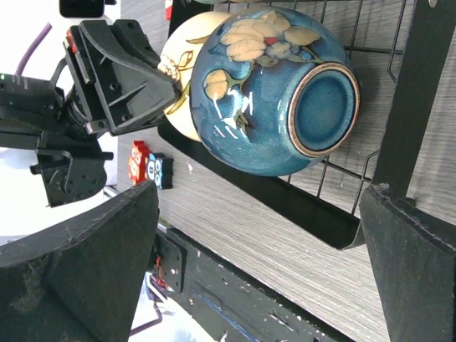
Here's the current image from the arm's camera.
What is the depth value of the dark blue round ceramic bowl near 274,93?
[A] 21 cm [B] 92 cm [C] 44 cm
[A]
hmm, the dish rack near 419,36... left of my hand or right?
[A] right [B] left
[A]
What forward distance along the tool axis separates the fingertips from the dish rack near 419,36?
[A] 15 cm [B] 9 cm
[B]
